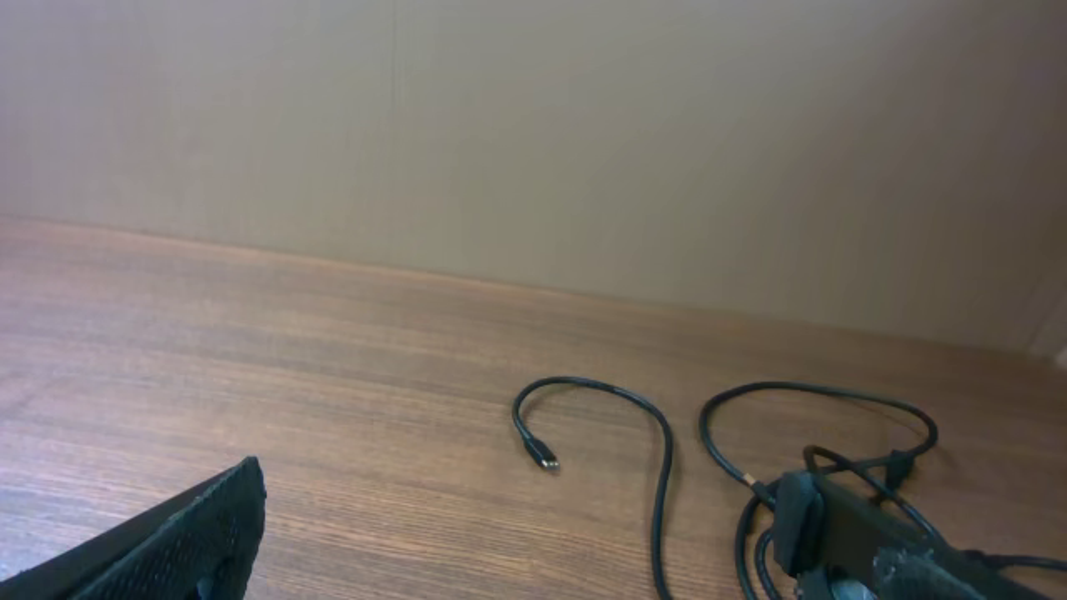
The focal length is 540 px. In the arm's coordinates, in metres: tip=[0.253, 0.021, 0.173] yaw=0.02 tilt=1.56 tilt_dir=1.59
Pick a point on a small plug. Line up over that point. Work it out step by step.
Small plug: pixel (539, 450)
Going straight down, the gripper lands: below the picture
Offset right in the picture ≈ 0.027 m
Offset up in the picture ≈ 0.226 m
Picture right, in the arm's axes = (cos(yaw), sin(yaw)) = (cos(0.02), sin(0.02)) = (1.000, 0.020)
Picture up, in the arm's axes = (-sin(yaw), cos(yaw)) = (-0.020, 1.000)
Move = offset right · picture right + offset up · picture up = 0.027 · (1.000, 0.020) + 0.226 · (-0.020, 1.000) = (0.022, 0.227) m
New position = tip + move = (0.253, 0.021) + (0.022, 0.227) = (0.275, 0.248) m
Distance to move = √(0.022² + 0.227²) = 0.228 m
Lined up to begin with (within 0.02 m)? 0.228 ≥ 0.02, so no
